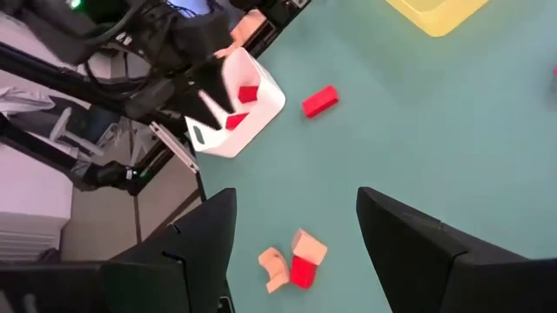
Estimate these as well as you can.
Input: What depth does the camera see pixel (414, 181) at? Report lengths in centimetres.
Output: 36.1
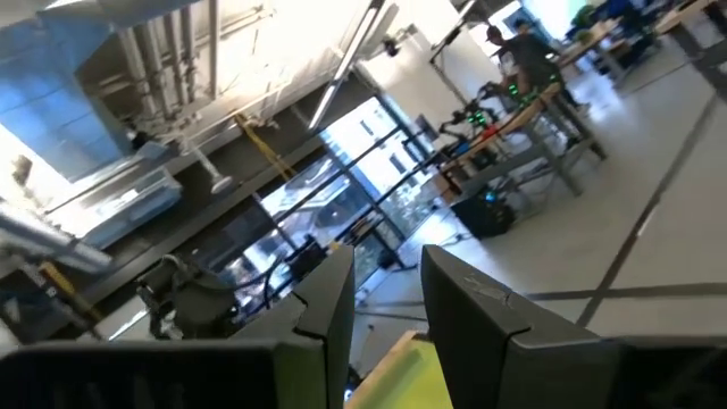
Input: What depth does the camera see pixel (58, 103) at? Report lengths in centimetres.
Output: 200.6
